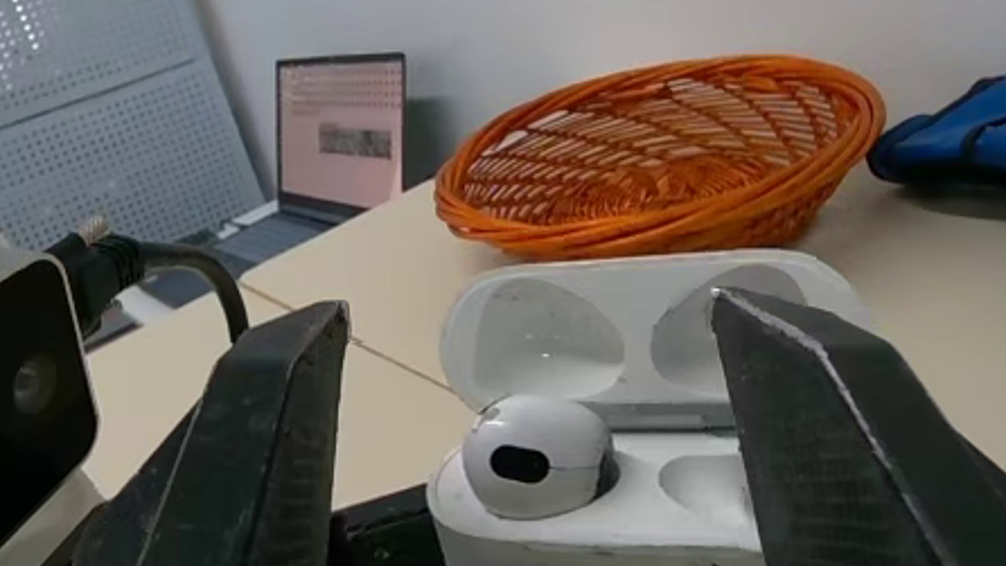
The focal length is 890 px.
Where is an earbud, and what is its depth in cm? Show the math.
Pixel: (537, 458)
Endpoints: (463, 456), (612, 456)
Size in the image = 612 − 463 = 149 px
True size ≈ 1.8 cm
Distance from the camera = focal length × true size ÷ size in the image = 890 × 1.8 ÷ 149 = 10.8 cm
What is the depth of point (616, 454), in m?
0.109
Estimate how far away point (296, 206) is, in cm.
119.3
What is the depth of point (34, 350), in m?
0.138
